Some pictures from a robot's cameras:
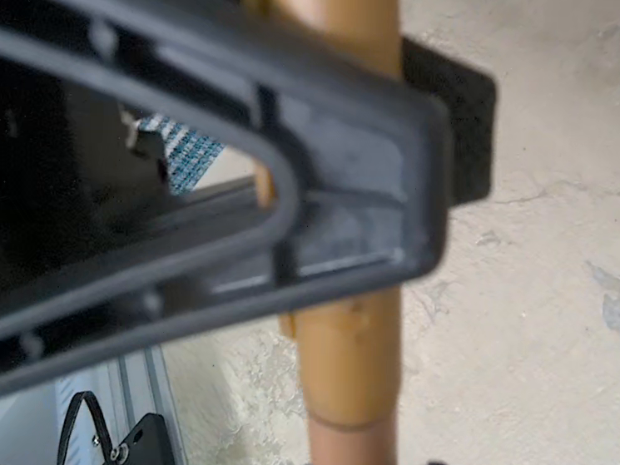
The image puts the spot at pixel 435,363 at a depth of 11.1 inches.
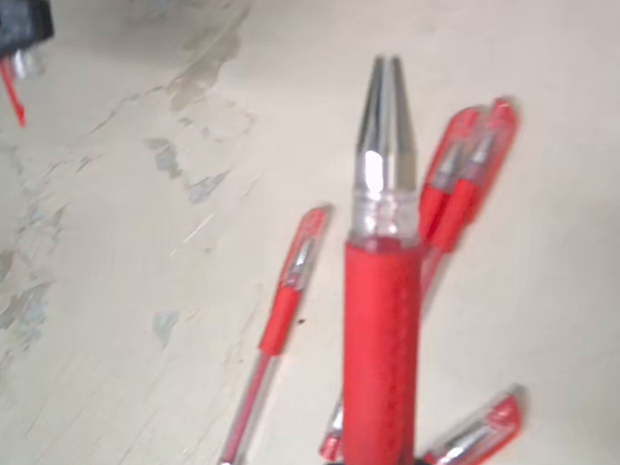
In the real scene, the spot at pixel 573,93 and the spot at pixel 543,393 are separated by 4.5 inches, point to point.
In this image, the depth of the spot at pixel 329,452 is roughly 9.4 inches.
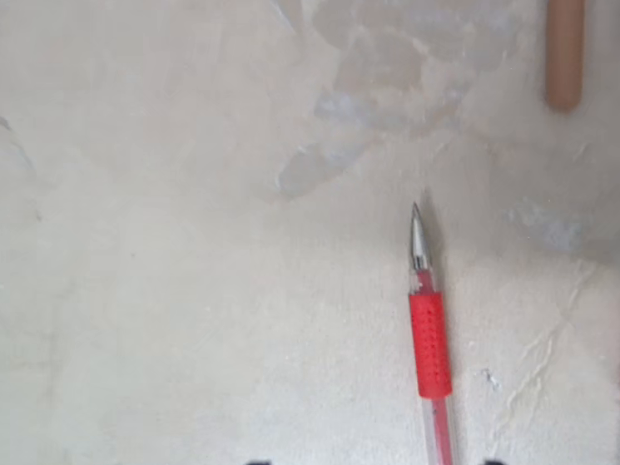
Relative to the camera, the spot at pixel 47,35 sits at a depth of 8.8 inches.
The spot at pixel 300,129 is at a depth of 7.5 inches.
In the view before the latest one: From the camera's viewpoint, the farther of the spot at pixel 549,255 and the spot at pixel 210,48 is the spot at pixel 210,48.
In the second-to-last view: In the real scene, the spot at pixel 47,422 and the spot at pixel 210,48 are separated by 8.7 inches, point to point.
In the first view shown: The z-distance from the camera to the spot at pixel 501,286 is 10.5 inches.
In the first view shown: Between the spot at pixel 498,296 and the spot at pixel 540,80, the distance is 4.4 inches.
